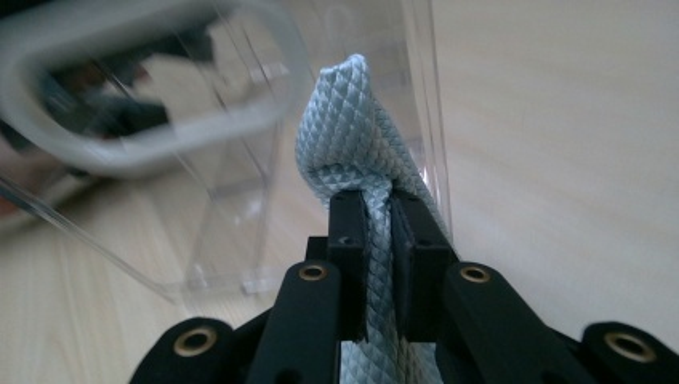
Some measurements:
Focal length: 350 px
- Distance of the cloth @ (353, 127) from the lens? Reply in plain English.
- The cloth @ (353, 127) sits about 9.2 centimeters away.
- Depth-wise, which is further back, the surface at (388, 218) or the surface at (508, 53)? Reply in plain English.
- I'd go with the surface at (508, 53).
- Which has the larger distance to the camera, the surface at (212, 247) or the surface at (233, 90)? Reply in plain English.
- I think the surface at (233, 90).
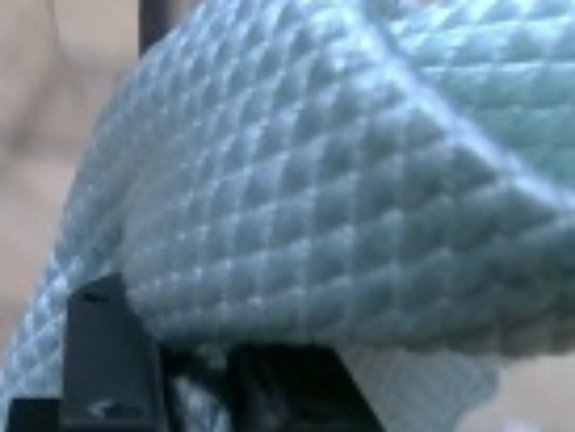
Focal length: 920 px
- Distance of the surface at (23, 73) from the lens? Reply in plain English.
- The surface at (23, 73) sits about 26.4 centimeters away.
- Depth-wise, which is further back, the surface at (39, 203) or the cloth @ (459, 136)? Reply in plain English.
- I'd go with the surface at (39, 203).
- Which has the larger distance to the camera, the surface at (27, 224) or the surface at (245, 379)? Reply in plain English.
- I think the surface at (27, 224).
